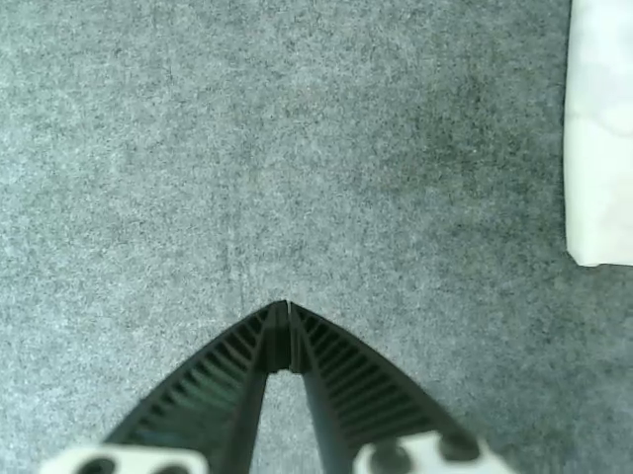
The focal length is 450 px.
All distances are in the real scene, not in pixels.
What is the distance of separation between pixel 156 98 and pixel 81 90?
0.05m

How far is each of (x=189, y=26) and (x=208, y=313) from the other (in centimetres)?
16.9

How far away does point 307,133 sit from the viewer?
258 mm

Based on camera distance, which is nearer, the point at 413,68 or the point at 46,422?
the point at 413,68

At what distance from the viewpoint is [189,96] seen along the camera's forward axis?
263mm

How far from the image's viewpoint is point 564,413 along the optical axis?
25.3 centimetres

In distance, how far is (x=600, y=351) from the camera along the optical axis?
0.25m

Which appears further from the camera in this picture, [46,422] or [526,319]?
[46,422]

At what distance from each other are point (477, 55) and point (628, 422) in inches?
8.76

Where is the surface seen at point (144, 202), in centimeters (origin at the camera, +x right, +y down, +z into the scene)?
(-10.2, -2.1, 26.8)

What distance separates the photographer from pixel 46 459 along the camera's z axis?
282 mm

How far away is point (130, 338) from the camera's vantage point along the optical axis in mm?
273

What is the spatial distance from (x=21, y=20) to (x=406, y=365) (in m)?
0.31

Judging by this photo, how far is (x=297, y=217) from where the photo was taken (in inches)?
10.27

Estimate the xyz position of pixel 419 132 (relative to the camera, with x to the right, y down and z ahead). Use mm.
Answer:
(59, -59, 252)

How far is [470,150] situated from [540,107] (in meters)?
0.04

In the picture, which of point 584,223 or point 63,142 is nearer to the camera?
point 584,223

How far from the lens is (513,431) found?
0.26 m

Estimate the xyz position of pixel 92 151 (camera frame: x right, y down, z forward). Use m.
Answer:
(-0.134, -0.052, 0.269)

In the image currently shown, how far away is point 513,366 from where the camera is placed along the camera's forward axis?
0.25 m

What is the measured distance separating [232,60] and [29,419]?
0.839ft
